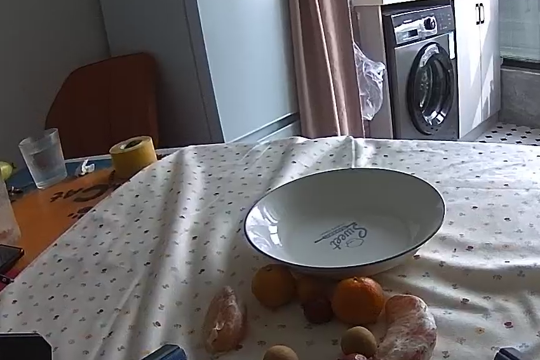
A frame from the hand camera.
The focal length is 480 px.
Looking at the picture, what's the actual width of the small orange fruit near (272, 286)?
[A] 39 millimeters
[B] 22 millimeters
[C] 12 millimeters
[A]
Looking at this photo, what's the depth of the yellow tape roll?
[A] 3478 millimeters
[B] 2082 millimeters
[C] 746 millimeters
[D] 1246 millimeters
[C]
In terms of distance to the camera, which is greater: the white bowl or the dark fruit near (318, 311)?
[A] the dark fruit
[B] the white bowl
[B]
How far off is the small orange fruit near (272, 286) from whoever took this picture?
[A] 812 millimeters
[B] 410 millimeters
[C] 1609 millimeters
[D] 3186 millimeters
[B]
